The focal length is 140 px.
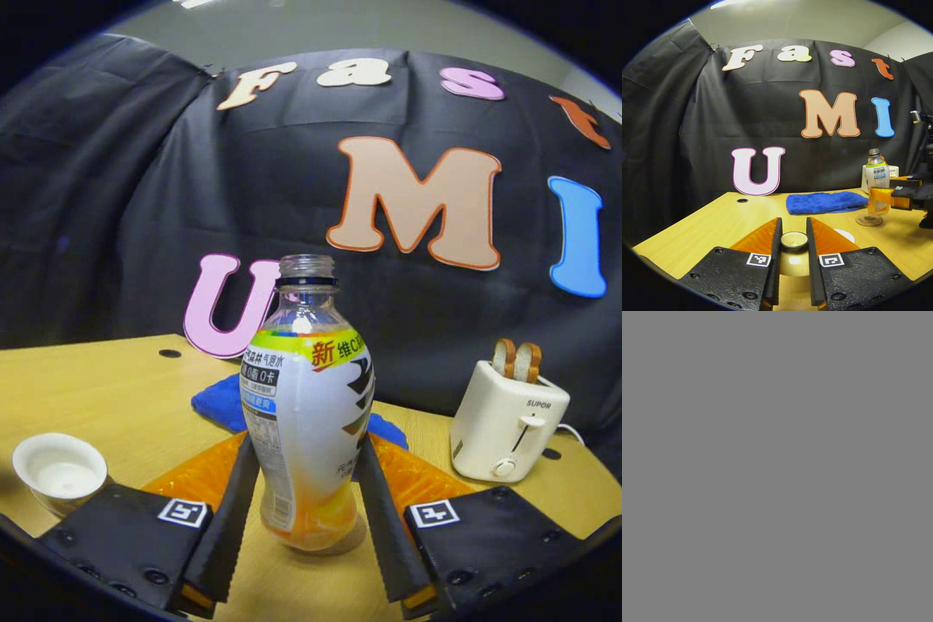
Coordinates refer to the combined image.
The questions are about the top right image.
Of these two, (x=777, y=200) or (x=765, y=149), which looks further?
(x=765, y=149)

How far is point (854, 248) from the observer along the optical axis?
6.3 cm

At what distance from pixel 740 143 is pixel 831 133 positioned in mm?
508

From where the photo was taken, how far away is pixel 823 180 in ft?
2.376

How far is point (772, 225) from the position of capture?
120mm

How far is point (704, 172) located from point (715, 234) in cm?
48.7

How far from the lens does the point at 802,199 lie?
53.3cm

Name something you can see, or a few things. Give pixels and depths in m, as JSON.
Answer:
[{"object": "blue towel", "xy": [823, 202], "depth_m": 0.474}, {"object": "round coaster", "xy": [869, 219], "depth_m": 0.300}, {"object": "wooden table", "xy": [722, 224], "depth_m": 0.352}, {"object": "teacup lid", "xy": [794, 240], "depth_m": 0.091}, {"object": "bottle", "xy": [876, 181], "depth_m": 0.226}]

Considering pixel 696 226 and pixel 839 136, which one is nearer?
pixel 696 226

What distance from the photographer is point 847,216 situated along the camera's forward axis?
14.66 inches

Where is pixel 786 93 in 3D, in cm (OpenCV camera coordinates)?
(4.4, -41.4, 73.3)

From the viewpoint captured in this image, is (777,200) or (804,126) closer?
(777,200)

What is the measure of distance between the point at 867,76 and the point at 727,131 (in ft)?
3.424

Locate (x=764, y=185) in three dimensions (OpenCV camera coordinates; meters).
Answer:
(-0.071, 0.181, 0.720)

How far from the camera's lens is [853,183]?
0.695 metres

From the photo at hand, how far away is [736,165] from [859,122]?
763 mm

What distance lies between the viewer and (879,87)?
0.673 metres

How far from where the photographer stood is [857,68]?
695 millimetres
